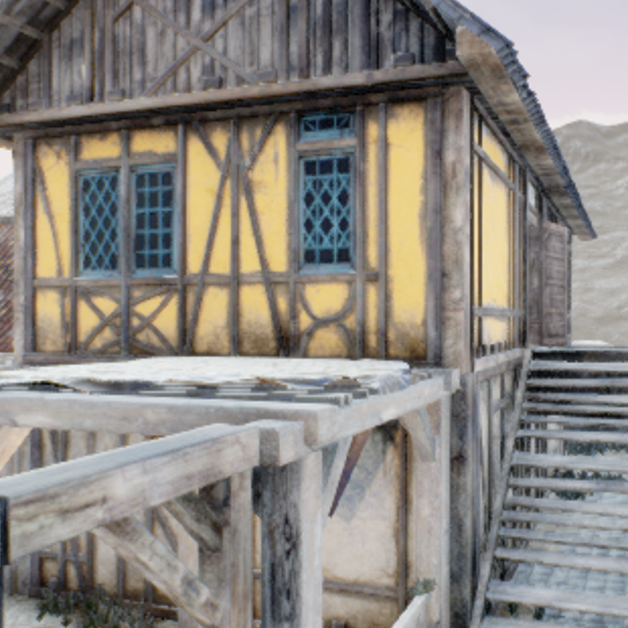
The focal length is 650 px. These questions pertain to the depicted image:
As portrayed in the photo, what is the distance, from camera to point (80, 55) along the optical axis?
8350mm

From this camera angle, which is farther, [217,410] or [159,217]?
[159,217]

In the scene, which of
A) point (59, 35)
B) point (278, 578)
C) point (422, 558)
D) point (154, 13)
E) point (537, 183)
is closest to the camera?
point (278, 578)

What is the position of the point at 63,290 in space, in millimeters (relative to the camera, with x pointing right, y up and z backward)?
(-2967, 296, -8775)

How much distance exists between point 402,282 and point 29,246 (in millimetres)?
5000

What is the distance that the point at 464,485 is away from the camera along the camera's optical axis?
21.2ft

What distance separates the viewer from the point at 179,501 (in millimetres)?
2986

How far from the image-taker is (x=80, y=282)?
28.4ft

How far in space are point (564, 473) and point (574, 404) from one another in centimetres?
469

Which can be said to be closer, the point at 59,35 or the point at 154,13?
the point at 154,13

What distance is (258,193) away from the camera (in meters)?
7.52

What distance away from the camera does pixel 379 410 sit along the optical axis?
4.67 meters

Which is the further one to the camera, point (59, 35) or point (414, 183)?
point (59, 35)

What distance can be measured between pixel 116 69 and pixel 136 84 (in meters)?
0.34

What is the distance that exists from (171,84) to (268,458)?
5.57 metres

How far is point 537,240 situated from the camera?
1080cm

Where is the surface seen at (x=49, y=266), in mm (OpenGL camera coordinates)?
(-3173, 603, -8905)

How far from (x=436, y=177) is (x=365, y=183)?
797mm

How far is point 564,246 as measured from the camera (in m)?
11.6

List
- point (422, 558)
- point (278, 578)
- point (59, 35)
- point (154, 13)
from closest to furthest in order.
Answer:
point (278, 578) < point (422, 558) < point (154, 13) < point (59, 35)

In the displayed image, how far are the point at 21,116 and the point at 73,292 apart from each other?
2.21 metres

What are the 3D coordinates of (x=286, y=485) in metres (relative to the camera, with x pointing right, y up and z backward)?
(-0.12, -0.95, -3.71)

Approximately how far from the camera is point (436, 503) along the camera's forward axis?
20.0ft
